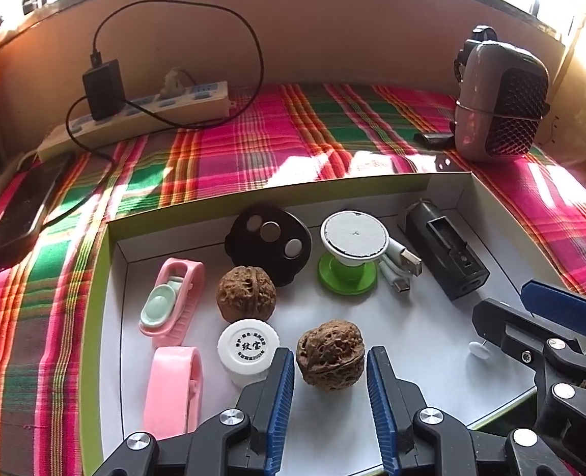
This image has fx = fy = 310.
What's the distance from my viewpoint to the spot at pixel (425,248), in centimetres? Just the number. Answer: 17.2
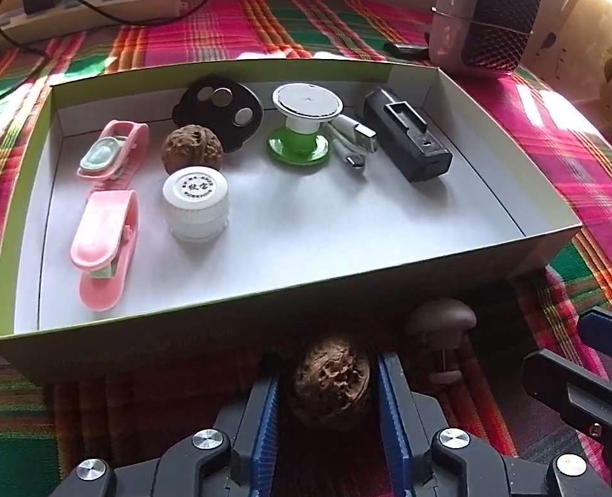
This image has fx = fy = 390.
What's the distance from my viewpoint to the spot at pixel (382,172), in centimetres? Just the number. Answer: 20.3
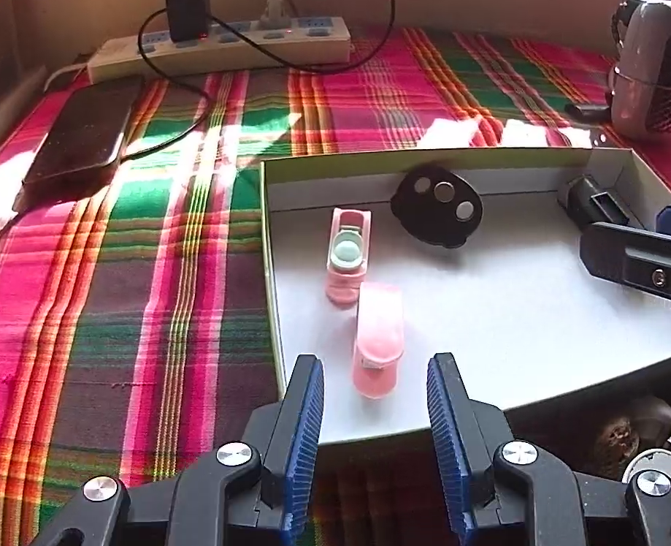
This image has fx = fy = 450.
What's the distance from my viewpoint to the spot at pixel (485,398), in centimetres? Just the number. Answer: 17.2
